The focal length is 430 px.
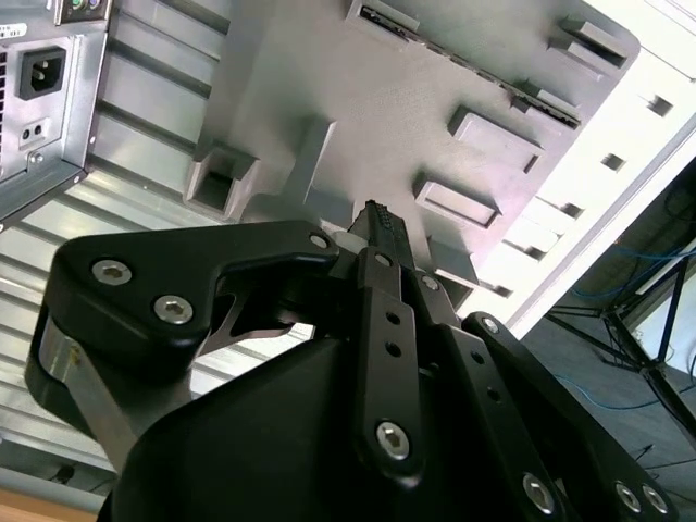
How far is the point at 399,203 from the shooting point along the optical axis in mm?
295

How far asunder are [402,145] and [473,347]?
0.20 m

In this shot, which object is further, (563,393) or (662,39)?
(662,39)

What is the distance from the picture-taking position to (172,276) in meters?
0.08

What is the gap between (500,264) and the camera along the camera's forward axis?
1.066ft

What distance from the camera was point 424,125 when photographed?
26.6 centimetres

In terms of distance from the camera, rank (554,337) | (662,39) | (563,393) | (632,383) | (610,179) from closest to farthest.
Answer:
(563,393), (662,39), (610,179), (554,337), (632,383)

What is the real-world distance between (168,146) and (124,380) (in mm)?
248

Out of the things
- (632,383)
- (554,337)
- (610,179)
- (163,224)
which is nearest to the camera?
(610,179)

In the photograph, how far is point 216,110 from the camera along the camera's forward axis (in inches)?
10.52

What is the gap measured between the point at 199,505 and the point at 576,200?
30.8 cm

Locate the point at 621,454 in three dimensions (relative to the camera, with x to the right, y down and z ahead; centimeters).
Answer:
(5.9, 4.2, 9.1)

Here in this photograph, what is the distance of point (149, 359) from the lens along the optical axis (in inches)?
2.80

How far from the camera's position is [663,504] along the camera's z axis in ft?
0.27

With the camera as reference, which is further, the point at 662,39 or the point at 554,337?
the point at 554,337

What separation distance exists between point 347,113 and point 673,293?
1.19 metres

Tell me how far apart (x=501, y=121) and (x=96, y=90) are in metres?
0.25

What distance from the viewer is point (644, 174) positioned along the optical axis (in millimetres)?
284

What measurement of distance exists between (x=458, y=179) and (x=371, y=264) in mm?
187

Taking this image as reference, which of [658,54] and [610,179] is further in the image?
[610,179]

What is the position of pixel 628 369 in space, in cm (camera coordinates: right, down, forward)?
(100.9, 40.0, 152.7)

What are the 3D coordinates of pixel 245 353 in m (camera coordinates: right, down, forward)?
(-0.091, 0.087, 0.388)

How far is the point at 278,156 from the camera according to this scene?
0.28 m
